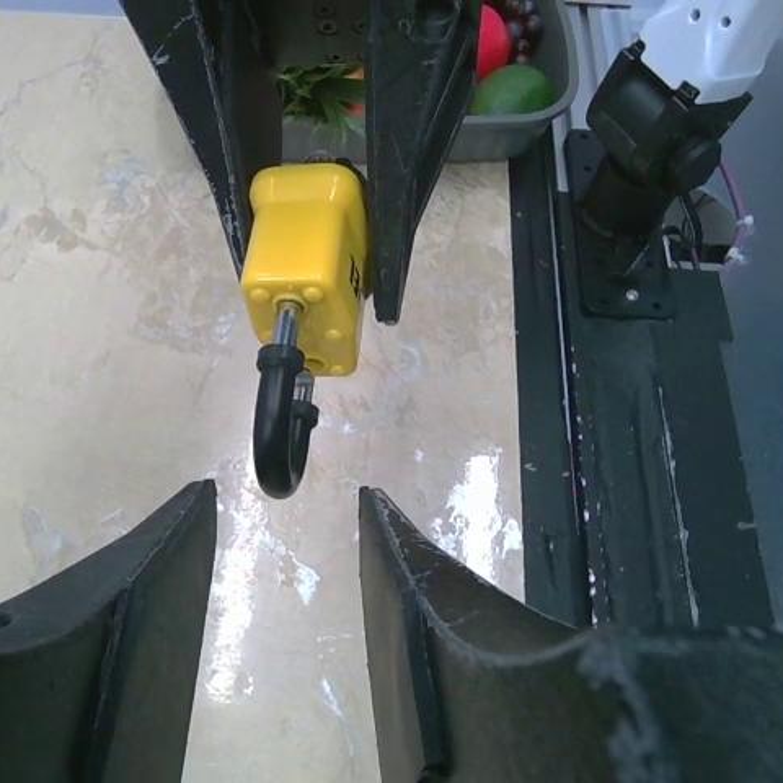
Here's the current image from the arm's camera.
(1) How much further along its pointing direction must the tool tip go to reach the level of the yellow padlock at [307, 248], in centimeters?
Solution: 4.3
